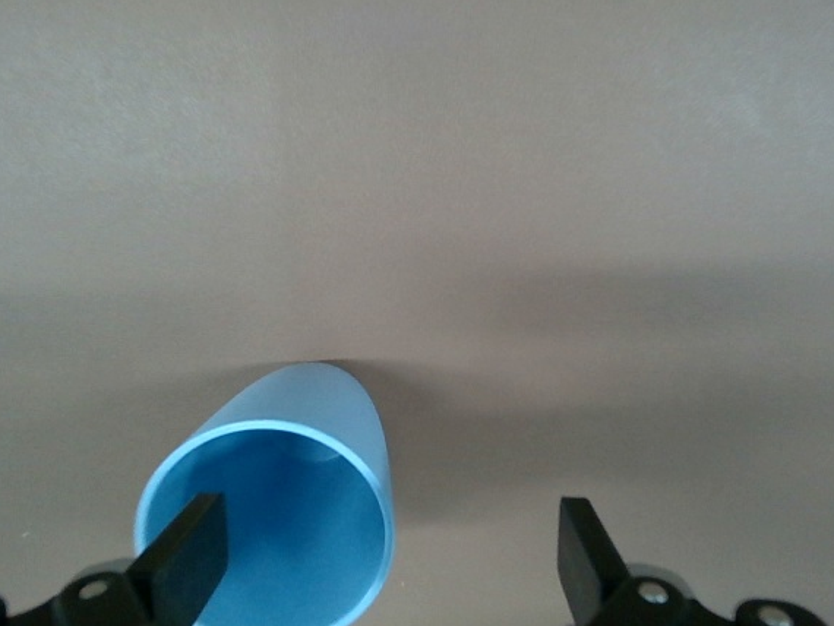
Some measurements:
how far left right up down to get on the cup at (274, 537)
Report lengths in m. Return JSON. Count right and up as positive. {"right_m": -0.053, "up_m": -0.041}
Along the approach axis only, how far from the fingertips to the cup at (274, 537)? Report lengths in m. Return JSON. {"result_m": 0.058}
